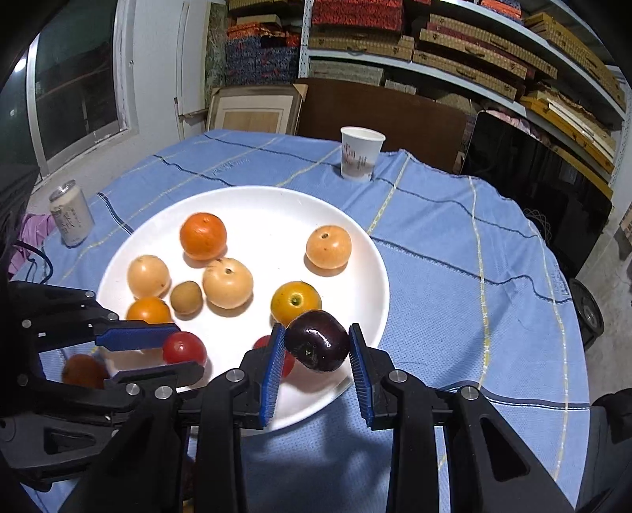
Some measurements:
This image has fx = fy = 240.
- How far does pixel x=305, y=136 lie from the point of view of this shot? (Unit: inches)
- 46.3 in
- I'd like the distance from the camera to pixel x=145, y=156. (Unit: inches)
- 40.8 in
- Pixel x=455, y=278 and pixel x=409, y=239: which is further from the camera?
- pixel x=409, y=239
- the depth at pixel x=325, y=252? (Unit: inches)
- 8.3 in
